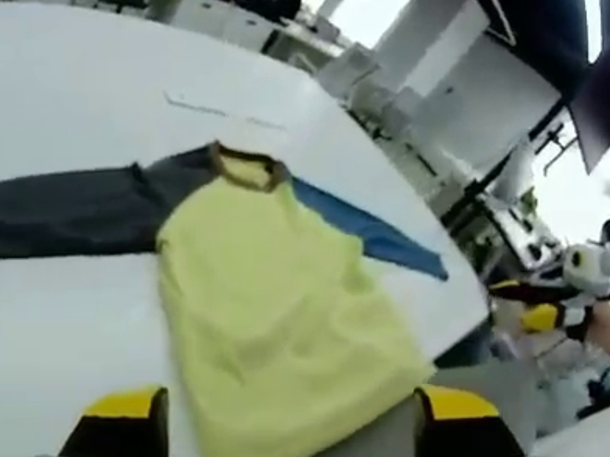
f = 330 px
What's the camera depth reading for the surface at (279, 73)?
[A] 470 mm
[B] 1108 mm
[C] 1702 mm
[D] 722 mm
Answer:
[B] 1108 mm
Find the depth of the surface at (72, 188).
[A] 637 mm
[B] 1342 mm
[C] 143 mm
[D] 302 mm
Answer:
[D] 302 mm
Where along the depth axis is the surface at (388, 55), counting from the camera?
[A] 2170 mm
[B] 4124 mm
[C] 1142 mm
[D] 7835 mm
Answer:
[B] 4124 mm
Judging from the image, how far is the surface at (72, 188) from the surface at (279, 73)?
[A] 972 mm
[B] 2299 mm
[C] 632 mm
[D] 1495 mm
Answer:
[A] 972 mm
